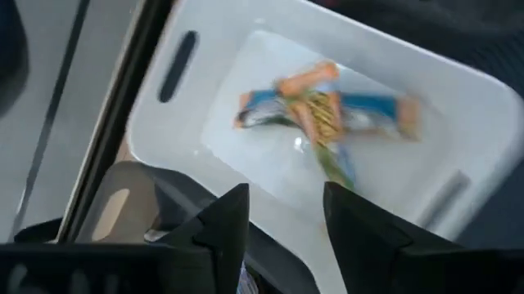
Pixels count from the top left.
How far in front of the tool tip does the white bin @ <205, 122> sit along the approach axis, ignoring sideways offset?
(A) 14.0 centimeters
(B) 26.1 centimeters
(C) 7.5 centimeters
(A)
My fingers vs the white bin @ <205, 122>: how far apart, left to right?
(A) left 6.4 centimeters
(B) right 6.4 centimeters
(A)
